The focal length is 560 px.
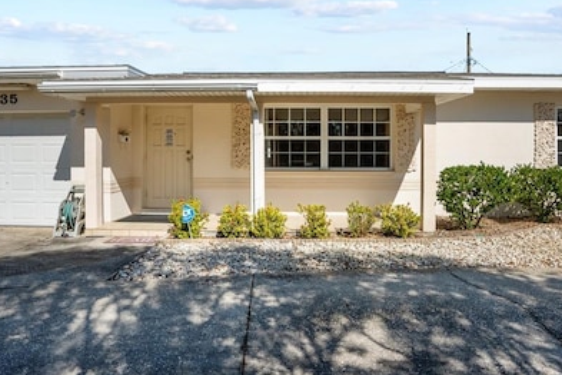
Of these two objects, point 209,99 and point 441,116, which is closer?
point 209,99

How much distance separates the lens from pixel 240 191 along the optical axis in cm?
1194

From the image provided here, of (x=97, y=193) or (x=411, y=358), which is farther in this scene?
(x=97, y=193)

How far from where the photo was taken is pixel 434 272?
7.33m

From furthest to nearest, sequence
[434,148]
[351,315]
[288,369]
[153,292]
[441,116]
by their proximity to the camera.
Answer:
[441,116] > [434,148] > [153,292] > [351,315] > [288,369]

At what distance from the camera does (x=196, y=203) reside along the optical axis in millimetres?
10031

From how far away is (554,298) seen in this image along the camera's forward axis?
606cm

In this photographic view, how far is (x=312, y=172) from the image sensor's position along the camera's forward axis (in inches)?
464

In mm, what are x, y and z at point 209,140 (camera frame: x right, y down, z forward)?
(-1516, -1000, 11970)

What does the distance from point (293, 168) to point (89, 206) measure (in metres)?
4.13

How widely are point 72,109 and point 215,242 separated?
4.39 m

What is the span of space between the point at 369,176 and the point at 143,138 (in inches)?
196

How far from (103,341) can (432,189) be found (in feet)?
22.0

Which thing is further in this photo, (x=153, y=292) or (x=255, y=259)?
(x=255, y=259)

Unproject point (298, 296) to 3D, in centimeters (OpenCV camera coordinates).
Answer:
(20, 120, 627)

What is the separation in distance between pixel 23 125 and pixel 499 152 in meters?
10.2

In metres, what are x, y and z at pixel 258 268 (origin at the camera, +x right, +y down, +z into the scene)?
(-0.30, 1.08, 7.63)

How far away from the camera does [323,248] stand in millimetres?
8823

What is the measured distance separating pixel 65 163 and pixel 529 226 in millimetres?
9264

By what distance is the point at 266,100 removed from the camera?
36.1 ft

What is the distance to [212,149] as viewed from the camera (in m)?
12.0

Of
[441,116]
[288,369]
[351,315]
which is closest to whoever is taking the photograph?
[288,369]

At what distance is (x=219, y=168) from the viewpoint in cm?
1199
